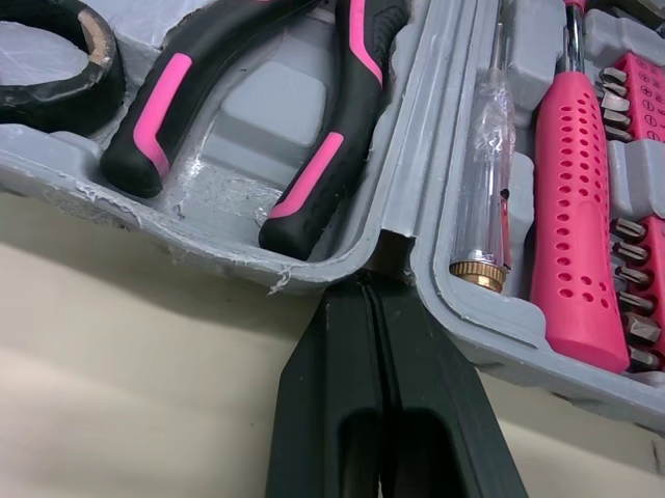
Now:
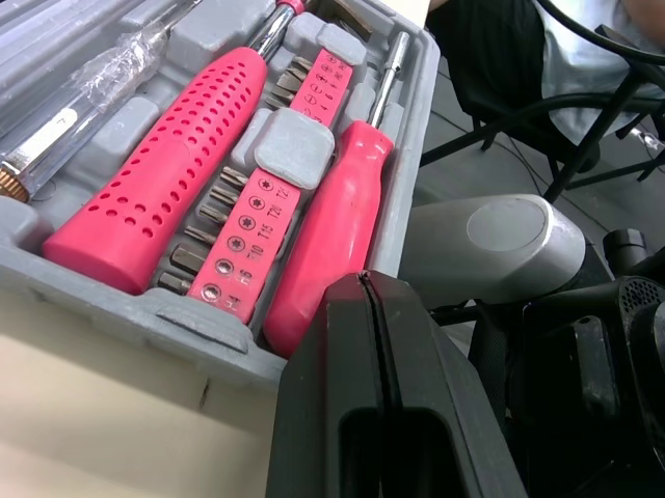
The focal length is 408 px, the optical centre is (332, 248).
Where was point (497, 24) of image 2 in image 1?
out of view
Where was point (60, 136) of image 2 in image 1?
[490, 213]
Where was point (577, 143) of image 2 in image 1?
out of view
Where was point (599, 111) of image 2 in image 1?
out of view
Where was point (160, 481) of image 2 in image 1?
out of view
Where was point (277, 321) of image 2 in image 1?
out of view
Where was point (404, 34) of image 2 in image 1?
out of view
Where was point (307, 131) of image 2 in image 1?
out of view
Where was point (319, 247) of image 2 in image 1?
out of view
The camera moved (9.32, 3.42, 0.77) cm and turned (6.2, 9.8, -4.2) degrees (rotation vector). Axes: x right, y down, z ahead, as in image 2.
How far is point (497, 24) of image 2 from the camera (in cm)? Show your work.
Same point in image 1: out of view, so can't triangulate
Depth ~ 89.6 cm
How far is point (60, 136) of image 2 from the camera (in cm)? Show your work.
Same point in image 1: (490, 213)
Lens distortion: small
Corrected for the turn = (490, 213) rotated by (-6.2, -9.8, 4.2) degrees = (414, 267)
Parallax in x = 414 - 60 = 354 px
Pixels from centre = 414 - 332 = 82 px
Depth = (focal length * move right - pixels from centre * move ahead) / parallax = (408 * 9.32 - 82 * 0.77) / 354 = (3802.56 - 63.14) / 354 = 3739.42 / 354 = 10.6 cm
